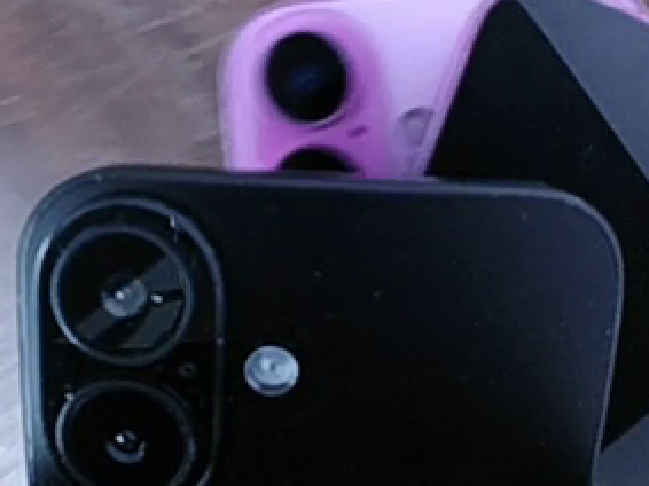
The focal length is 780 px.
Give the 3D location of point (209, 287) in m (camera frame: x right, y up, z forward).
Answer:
(-0.013, -0.005, 0.085)

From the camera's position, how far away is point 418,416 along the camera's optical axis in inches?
3.51

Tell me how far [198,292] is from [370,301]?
1.9cm

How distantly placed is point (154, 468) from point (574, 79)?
0.078 m

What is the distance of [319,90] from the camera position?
0.118m

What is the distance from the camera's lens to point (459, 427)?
9.0cm

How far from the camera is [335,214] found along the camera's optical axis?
0.277ft

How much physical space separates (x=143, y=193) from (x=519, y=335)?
0.149 feet

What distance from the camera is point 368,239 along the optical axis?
0.279 ft

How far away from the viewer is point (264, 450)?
0.089 m

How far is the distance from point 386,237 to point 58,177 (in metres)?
0.071

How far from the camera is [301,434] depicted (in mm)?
89

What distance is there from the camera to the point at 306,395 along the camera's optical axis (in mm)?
88

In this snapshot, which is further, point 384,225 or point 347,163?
point 347,163

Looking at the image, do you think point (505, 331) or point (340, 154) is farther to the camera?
point (340, 154)

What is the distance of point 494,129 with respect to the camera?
111 millimetres

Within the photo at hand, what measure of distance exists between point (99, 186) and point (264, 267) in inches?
0.80

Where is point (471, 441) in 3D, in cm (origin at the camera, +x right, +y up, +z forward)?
(1.7, -2.4, 9.0)

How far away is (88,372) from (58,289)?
0.010 metres

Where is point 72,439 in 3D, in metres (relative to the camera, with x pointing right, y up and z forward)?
(-0.029, -0.024, 0.087)
